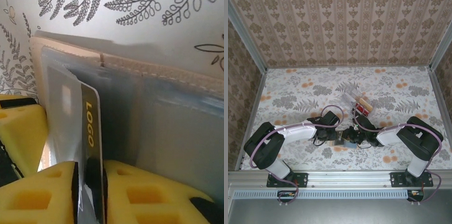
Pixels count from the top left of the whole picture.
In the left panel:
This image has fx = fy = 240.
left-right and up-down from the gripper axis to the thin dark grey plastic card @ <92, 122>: 0.1 cm right, 2.1 cm up
